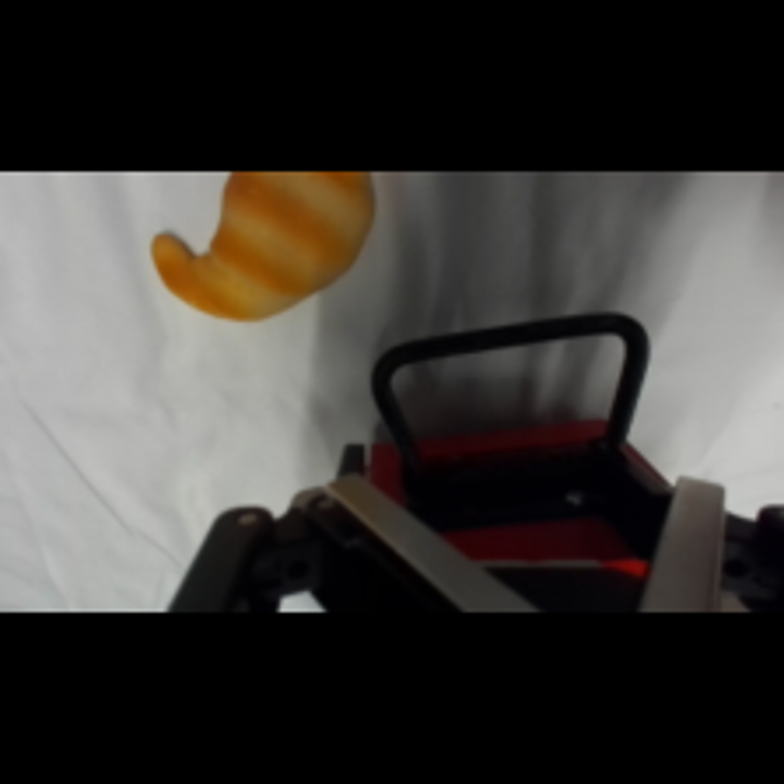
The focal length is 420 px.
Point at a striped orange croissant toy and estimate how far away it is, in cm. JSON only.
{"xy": [281, 239], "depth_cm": 15.3}
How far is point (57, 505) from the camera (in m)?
0.23
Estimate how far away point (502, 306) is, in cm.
19.1
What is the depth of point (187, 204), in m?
0.17
